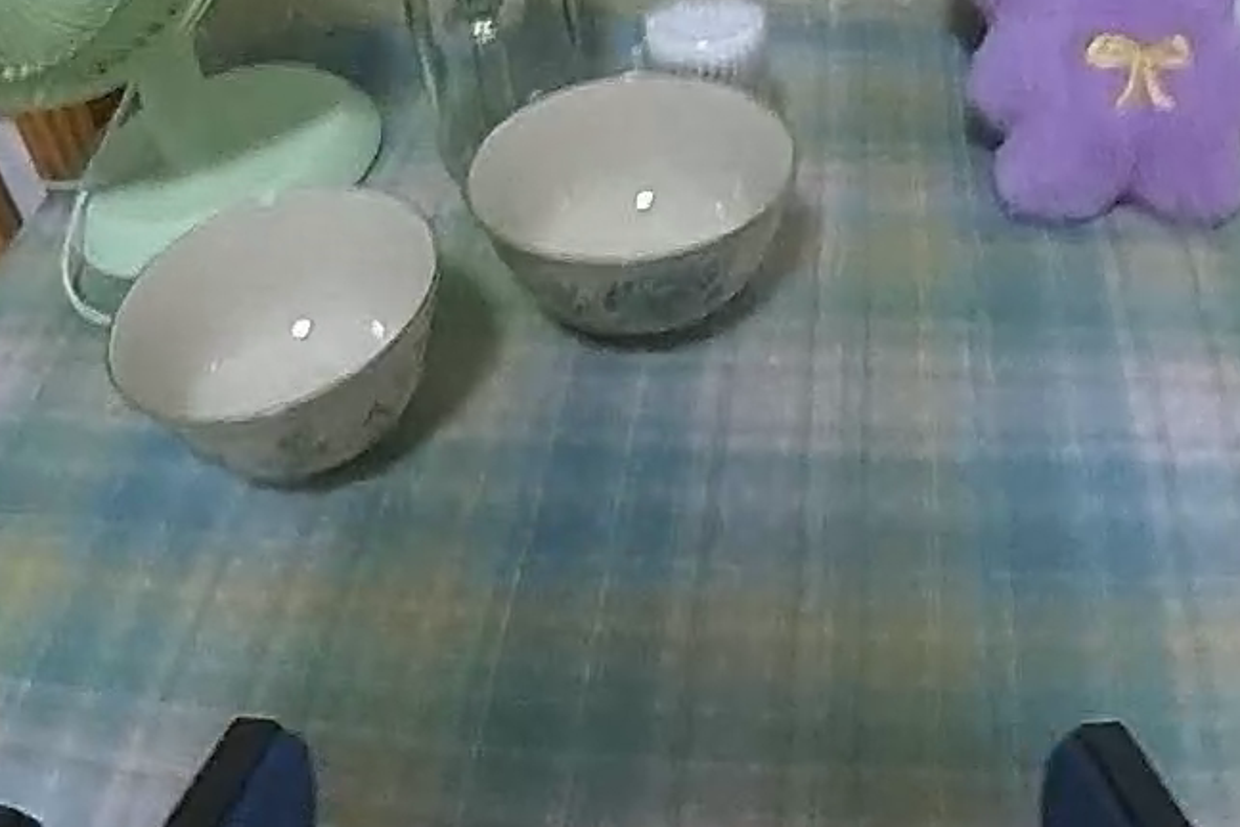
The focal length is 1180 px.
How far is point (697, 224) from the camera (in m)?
0.469
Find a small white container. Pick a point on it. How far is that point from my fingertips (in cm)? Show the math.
Where the fingertips would meet: pixel (685, 755), depth ~ 12.9 cm
Small white container: pixel (705, 39), depth ~ 48.9 cm
Forward = object depth - fingertip depth = 48.9 - 12.9 = 36.0 cm
Right of the fingertips ~ 1.2 cm
Down from the fingertips ~ -20.4 cm
Straight-line distance = sqrt(forward**2 + right**2 + down**2) = sqrt(36.0**2 + 1.2**2 + (-20.4)**2) = 41.4 cm
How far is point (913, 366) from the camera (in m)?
0.446
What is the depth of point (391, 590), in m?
0.395
